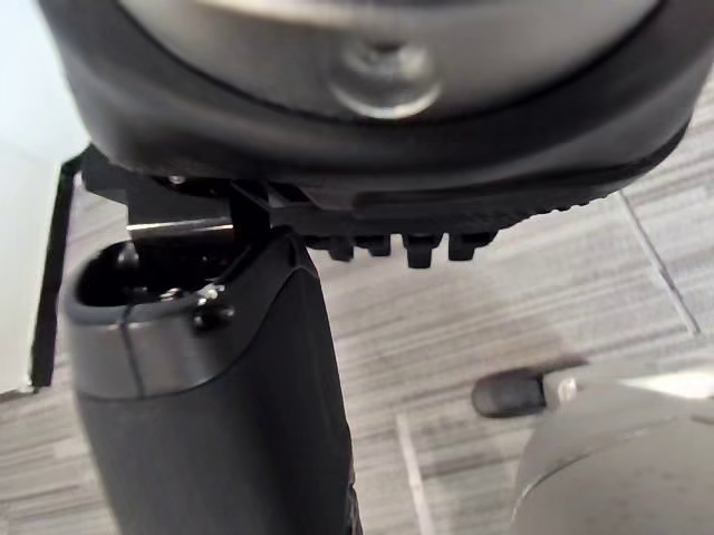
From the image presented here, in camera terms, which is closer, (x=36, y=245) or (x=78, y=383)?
(x=78, y=383)

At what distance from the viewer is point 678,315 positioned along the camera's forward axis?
0.504 metres

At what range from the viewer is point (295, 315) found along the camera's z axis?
6.8 cm

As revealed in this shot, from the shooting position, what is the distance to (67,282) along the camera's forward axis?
0.055 m

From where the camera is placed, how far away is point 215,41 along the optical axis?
0.142 ft

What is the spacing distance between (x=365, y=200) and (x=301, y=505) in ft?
0.195

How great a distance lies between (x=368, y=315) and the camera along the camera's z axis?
0.636 metres

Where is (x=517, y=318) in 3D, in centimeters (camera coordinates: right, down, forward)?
(25.8, 7.8, 56.7)

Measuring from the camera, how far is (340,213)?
0.076m

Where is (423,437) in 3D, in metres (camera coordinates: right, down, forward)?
(0.102, 0.286, 0.582)

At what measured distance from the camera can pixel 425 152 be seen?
0.054m

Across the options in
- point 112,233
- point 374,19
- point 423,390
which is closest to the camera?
point 374,19

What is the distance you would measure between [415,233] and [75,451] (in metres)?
1.061

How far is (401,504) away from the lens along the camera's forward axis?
1.896ft

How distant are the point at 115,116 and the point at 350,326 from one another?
1.991 ft

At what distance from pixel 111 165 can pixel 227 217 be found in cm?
2.5

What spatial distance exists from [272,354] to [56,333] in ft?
3.561

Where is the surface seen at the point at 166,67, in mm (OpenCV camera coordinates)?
(-26, -27, 45)

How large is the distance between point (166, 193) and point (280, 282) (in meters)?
0.025

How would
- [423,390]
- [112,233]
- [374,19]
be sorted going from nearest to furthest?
[374,19] → [423,390] → [112,233]

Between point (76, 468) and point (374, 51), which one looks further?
point (76, 468)

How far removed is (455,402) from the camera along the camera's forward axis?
0.574m
